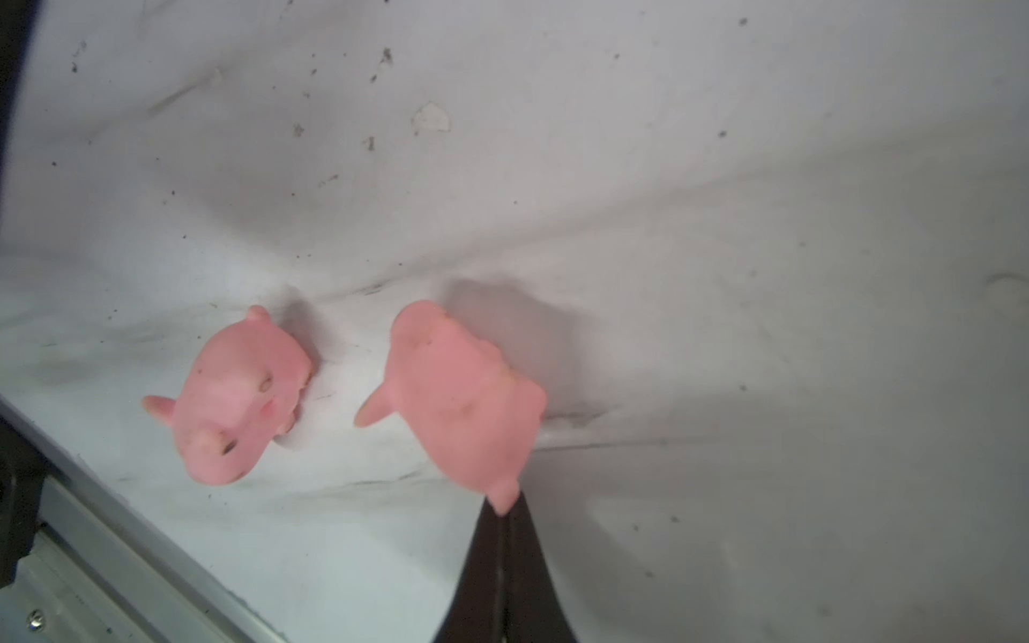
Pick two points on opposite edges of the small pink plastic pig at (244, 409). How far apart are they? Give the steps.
True size ~ 3.2 cm
Edges: (197, 357), (271, 439)
Size in the image = sqrt((271 - 197)**2 + (439 - 357)**2) = 110 px
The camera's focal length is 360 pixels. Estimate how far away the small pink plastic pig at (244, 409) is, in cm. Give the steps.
Depth = focal length * true size / size in the image = 360 * 3.2 / 110 = 10.5 cm
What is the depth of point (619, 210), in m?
0.092
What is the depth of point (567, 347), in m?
0.097
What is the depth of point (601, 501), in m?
0.096
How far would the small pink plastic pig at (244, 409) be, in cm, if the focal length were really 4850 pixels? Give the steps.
Depth = focal length * true size / size in the image = 4850 * 3.2 / 110 = 141.1 cm
